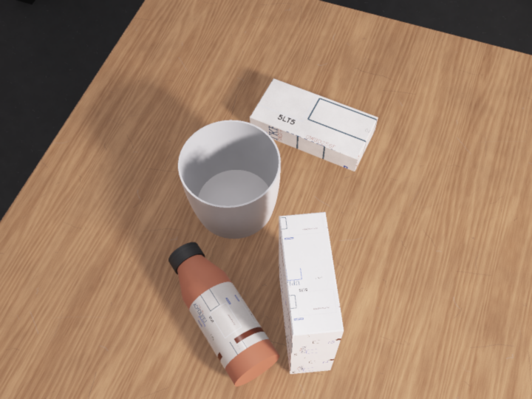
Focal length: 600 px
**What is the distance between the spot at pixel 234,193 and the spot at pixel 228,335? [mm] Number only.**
156

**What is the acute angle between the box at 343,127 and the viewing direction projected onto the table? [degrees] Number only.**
62

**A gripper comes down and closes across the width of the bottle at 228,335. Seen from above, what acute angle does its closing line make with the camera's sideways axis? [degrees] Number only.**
31

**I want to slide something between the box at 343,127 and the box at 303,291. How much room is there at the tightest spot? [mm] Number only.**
113

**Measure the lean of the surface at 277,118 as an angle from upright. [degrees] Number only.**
90

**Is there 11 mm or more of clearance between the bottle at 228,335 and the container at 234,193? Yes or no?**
Yes.

